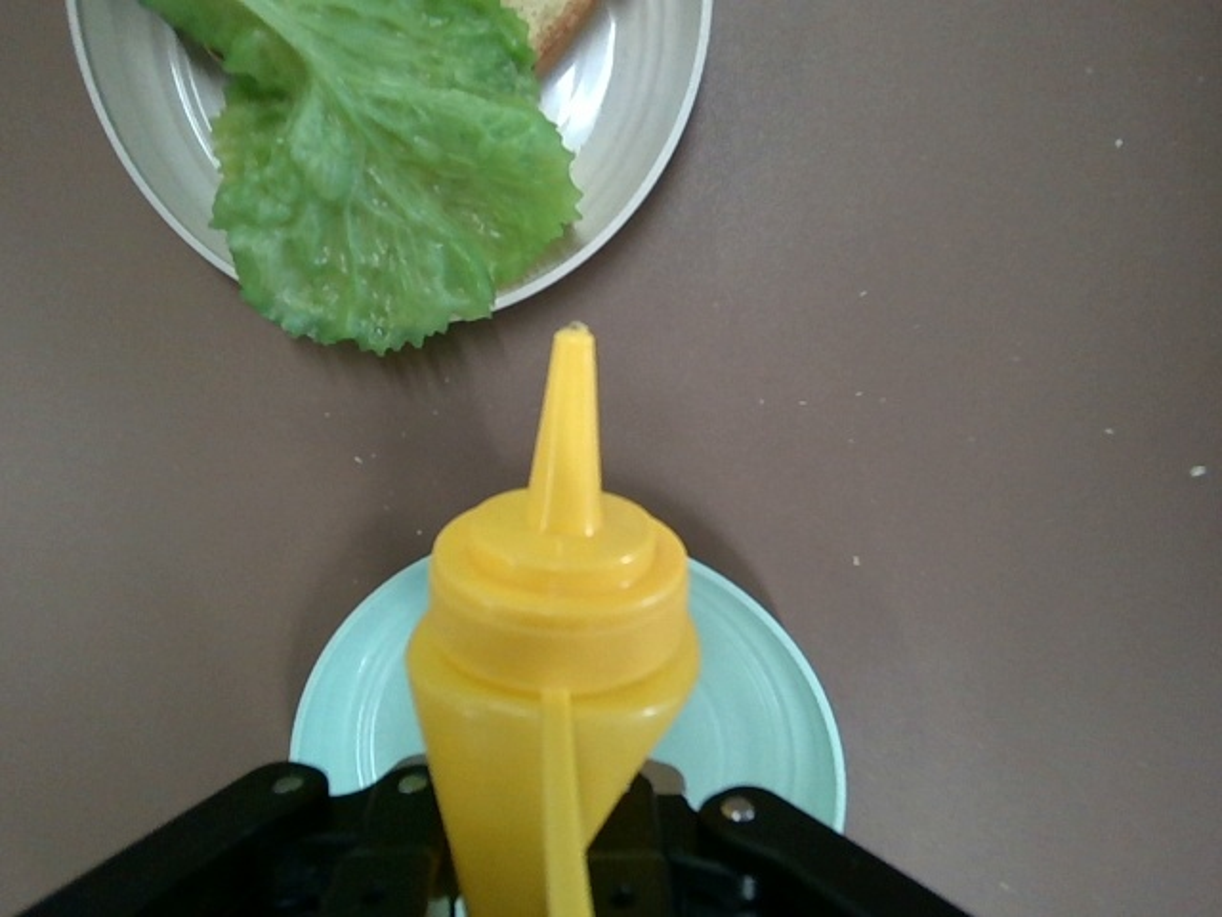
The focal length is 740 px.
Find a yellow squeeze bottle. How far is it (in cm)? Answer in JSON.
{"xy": [554, 650], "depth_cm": 9.8}
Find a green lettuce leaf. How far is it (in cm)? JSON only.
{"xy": [396, 182], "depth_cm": 22.5}
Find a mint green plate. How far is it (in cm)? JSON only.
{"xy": [757, 726], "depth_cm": 27.5}
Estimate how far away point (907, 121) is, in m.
0.253
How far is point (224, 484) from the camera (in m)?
0.279
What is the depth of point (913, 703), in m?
0.283
